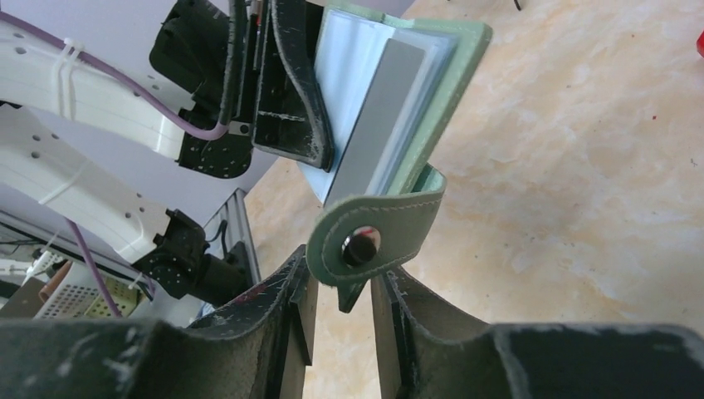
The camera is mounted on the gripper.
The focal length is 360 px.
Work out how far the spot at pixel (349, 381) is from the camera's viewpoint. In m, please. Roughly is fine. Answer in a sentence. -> By my estimate, the spot at pixel (349, 381) is 0.31 meters from the camera.
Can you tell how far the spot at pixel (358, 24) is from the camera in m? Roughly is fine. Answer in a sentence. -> The distance from the camera to the spot at pixel (358, 24) is 0.18 meters.
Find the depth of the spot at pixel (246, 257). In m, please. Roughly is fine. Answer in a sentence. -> The camera is separated from the spot at pixel (246, 257) by 0.57 meters.
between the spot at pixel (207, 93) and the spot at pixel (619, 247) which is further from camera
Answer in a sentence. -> Between the spot at pixel (207, 93) and the spot at pixel (619, 247), the object deeper in the scene is the spot at pixel (207, 93).
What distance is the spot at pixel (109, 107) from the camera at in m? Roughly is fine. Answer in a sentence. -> From where the picture was taken, the spot at pixel (109, 107) is about 0.32 meters away.
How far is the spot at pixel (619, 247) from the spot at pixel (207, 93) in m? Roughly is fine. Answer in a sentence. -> The distance of the spot at pixel (619, 247) from the spot at pixel (207, 93) is about 0.33 meters.
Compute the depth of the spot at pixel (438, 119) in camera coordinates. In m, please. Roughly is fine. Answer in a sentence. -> By my estimate, the spot at pixel (438, 119) is 0.10 meters from the camera.
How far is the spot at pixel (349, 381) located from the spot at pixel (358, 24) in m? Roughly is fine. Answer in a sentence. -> The distance of the spot at pixel (349, 381) from the spot at pixel (358, 24) is about 0.28 meters.
